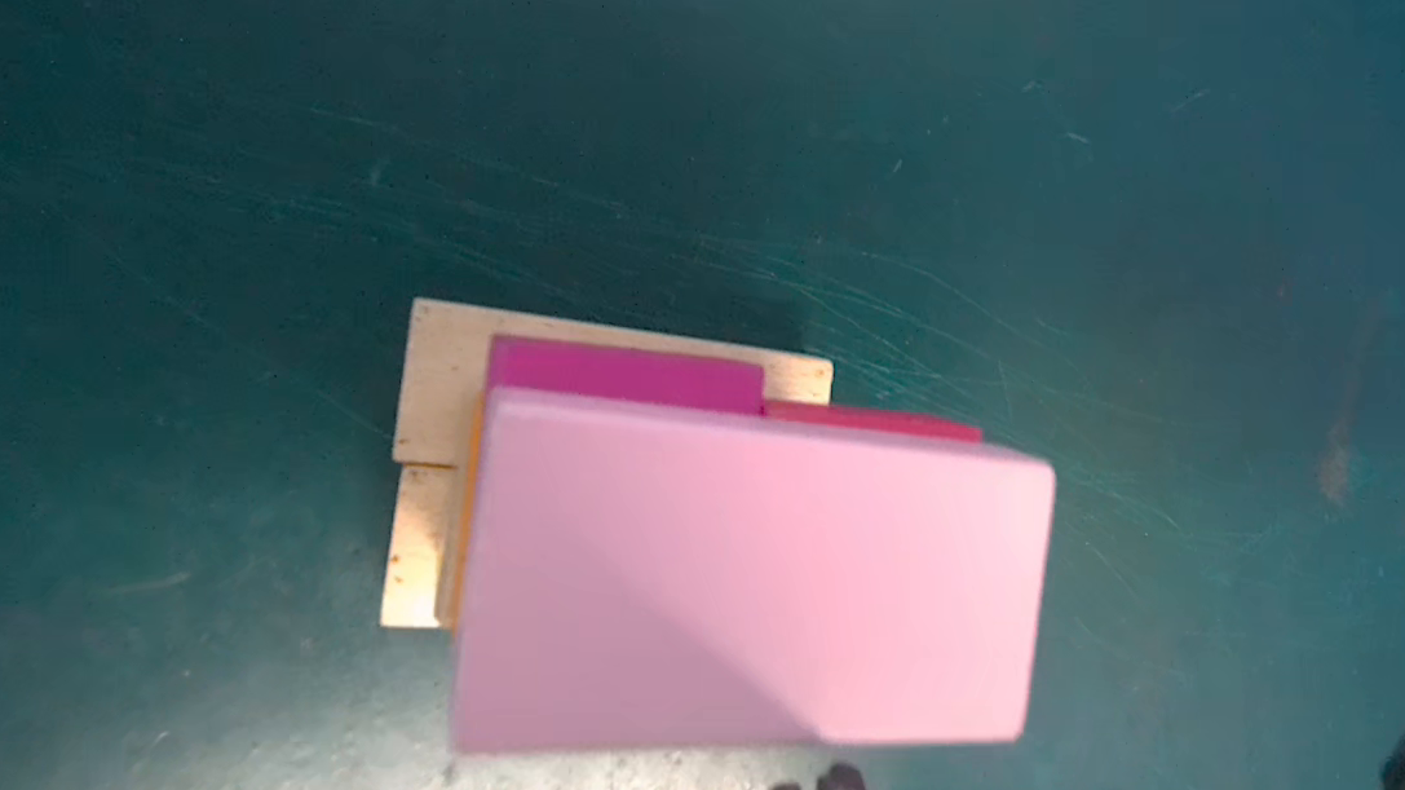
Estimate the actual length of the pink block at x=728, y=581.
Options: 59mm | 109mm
59mm

